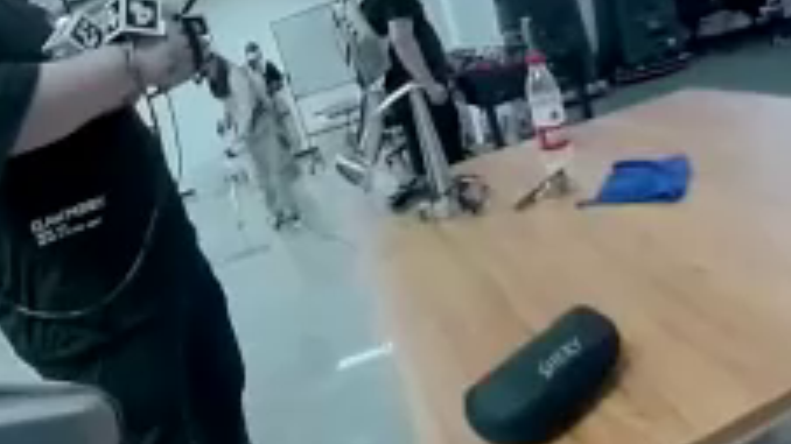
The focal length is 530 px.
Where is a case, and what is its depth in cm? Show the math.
Pixel: (544, 375)
Edge pixels: (519, 347), (578, 420)
Size in the image = √((578 − 519)² + (420 − 347)²) = 94 px
Physical size ≈ 7.9 cm
Distance = focal length × physical size ÷ size in the image = 530 × 7.9 ÷ 94 = 44.5 cm
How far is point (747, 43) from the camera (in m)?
4.075
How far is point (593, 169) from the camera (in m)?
0.989
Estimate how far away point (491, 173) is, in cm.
115.8
